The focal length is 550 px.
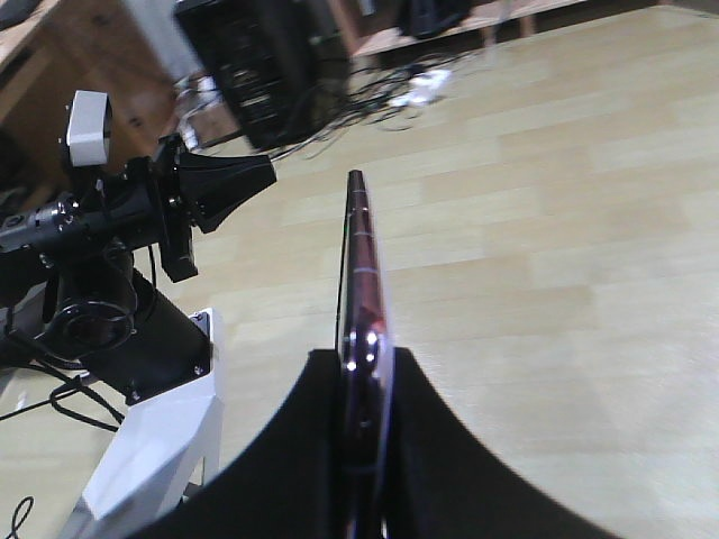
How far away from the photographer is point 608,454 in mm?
1117

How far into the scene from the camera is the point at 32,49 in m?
1.722

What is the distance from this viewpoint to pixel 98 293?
1.340ft

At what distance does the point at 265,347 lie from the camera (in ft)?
5.157

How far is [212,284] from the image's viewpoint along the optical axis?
1807 millimetres

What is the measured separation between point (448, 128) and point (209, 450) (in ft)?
5.054

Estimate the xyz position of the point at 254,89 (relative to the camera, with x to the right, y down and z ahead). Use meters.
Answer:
(-0.374, -0.572, 1.971)

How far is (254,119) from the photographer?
2.064 meters

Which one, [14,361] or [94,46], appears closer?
[14,361]

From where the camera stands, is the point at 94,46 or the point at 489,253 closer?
the point at 489,253

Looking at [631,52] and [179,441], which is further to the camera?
[631,52]

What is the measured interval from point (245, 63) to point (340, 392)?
196.1 centimetres

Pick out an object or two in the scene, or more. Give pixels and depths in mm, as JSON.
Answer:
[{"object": "phone", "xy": [362, 282], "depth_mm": 114}]

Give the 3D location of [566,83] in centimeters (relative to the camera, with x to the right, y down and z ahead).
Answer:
(68.0, -55.0, 183.7)

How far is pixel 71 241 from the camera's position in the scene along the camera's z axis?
414mm

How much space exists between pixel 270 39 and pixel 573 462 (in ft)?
5.019

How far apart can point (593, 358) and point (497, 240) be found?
422 millimetres

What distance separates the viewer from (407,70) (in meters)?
2.148
